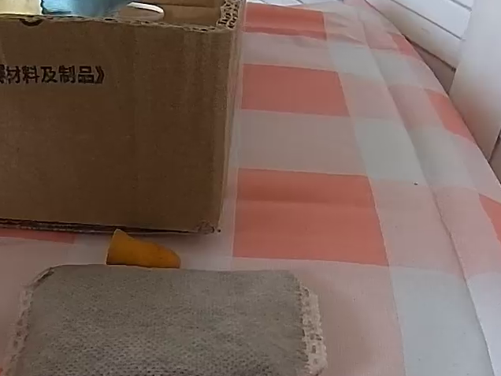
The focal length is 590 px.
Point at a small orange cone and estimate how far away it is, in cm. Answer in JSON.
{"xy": [124, 248], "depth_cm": 19.0}
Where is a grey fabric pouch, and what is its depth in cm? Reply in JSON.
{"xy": [111, 344], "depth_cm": 15.2}
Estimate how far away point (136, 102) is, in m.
0.164
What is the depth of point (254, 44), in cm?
33.9
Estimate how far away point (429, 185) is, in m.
0.235
